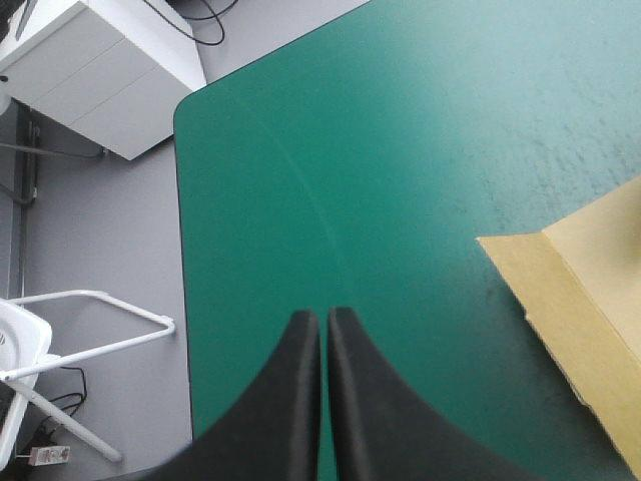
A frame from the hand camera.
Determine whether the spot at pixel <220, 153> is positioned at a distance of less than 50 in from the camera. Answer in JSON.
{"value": true}

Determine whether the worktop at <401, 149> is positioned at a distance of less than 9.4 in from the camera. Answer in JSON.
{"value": false}

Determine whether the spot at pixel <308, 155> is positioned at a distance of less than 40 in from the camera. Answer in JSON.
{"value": true}

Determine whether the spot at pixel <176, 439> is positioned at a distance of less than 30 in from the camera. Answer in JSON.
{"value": false}

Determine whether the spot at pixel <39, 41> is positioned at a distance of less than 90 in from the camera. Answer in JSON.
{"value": true}

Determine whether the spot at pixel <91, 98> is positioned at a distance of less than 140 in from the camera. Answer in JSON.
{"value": true}

